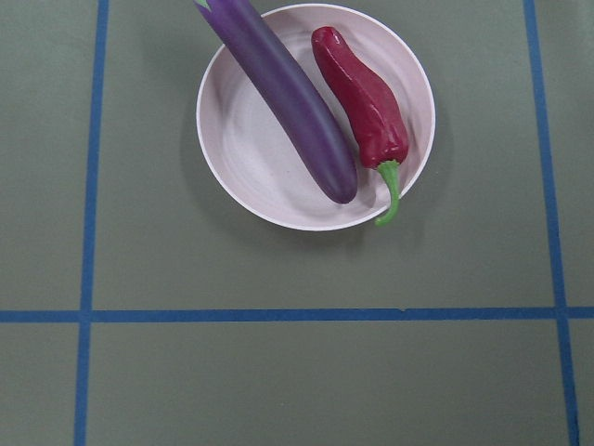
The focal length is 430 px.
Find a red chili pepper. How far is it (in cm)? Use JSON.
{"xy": [366, 97], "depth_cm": 35.0}
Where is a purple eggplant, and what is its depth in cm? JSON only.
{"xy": [273, 70], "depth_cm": 33.9}
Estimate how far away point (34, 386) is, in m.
0.357
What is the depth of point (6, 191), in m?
0.381
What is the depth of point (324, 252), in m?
0.371
